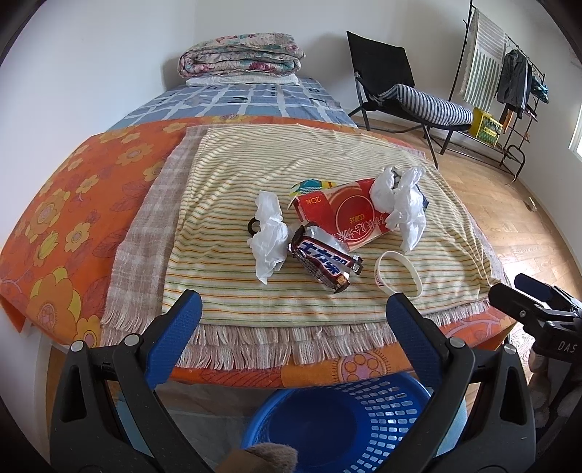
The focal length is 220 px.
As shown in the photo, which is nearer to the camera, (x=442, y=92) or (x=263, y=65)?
(x=263, y=65)

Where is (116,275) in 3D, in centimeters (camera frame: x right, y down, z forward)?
(-21.3, 5.5, 20.8)

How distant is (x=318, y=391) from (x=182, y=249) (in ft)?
1.155

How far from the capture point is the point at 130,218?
0.929ft

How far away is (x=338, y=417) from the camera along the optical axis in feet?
1.112

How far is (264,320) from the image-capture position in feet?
0.672

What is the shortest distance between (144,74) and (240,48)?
1.796 ft

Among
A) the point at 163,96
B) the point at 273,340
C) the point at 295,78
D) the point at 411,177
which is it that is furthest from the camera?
the point at 295,78

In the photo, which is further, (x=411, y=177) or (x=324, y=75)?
(x=324, y=75)

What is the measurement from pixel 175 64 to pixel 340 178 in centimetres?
149.4

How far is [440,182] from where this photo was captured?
1.536 feet

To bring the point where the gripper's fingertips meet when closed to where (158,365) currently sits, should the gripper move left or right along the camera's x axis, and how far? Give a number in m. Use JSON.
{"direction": "left", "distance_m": 0.049}

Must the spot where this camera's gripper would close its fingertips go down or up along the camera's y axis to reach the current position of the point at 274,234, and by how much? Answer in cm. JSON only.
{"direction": "up", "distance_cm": 3.0}

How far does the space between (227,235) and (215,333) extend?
0.121 meters

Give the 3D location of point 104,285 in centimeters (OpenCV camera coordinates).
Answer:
(-23.7, 7.0, 20.3)

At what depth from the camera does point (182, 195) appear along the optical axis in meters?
0.312

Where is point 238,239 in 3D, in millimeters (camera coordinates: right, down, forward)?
(-65, 12, 266)

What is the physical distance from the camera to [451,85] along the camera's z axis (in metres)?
1.355

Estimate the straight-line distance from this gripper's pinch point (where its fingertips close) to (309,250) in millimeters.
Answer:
104

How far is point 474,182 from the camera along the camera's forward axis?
1251mm

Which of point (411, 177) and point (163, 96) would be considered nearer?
point (411, 177)

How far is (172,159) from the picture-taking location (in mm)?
378

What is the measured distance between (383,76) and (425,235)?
1479mm

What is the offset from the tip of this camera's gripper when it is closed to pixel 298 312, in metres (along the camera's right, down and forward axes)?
(0.006, 0.049, 0.086)

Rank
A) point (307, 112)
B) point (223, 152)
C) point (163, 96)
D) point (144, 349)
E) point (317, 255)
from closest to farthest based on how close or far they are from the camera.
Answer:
point (144, 349) < point (317, 255) < point (223, 152) < point (307, 112) < point (163, 96)

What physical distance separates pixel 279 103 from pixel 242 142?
0.494m

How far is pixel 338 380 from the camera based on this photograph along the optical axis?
175mm
